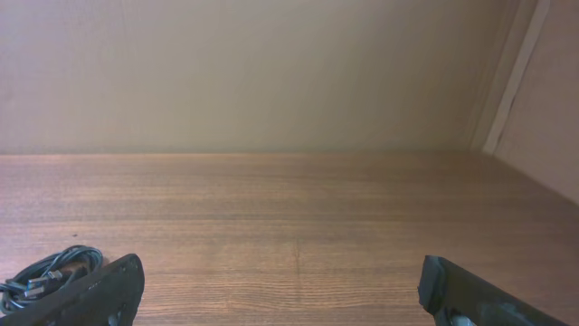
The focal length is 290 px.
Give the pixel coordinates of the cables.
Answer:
[45,268]

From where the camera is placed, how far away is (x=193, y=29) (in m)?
0.53

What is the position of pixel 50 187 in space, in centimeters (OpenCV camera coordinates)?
(-39.0, 4.2, 48.0)

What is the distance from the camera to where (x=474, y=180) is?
21.28 inches

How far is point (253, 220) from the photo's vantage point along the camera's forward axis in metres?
0.42

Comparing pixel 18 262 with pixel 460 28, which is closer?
pixel 18 262

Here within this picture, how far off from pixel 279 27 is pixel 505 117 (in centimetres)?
51.5

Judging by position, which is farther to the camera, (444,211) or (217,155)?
(217,155)

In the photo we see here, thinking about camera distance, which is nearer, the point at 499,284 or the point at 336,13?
the point at 499,284

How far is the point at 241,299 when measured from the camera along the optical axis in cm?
29.9

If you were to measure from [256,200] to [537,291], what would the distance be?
1.187 ft

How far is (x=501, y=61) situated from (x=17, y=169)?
37.80 inches

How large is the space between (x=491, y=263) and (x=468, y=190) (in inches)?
7.14

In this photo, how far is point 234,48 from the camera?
549mm

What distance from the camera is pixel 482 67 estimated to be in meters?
0.60

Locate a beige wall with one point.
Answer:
[272, 72]

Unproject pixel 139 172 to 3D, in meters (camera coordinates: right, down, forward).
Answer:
(-0.269, 0.019, 0.536)

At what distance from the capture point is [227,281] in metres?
0.32

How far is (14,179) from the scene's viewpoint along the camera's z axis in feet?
1.64
